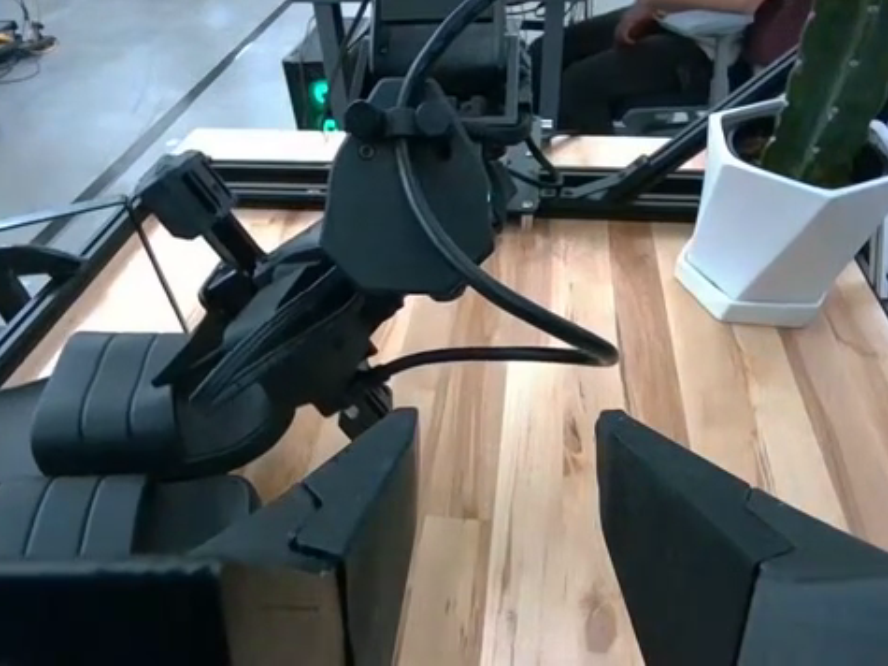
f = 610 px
1. how far the black slide at pixel (86, 423) from gripper fingers
A rough figure will do. Reply in plain English.
Around 303 millimeters to the black slide at pixel (86, 423).
2. How far does the strap at pixel (66, 517) lie from the point of view of this shot? A rough figure will do. Reply in plain English.
The depth is 288 millimeters.
3. Before grasping the strap at pixel (66, 517), what lateral and vertical alignment move is needed? A rough figure will do. Reply in plain English.
The move is 201 millimeters left and 125 millimeters down.
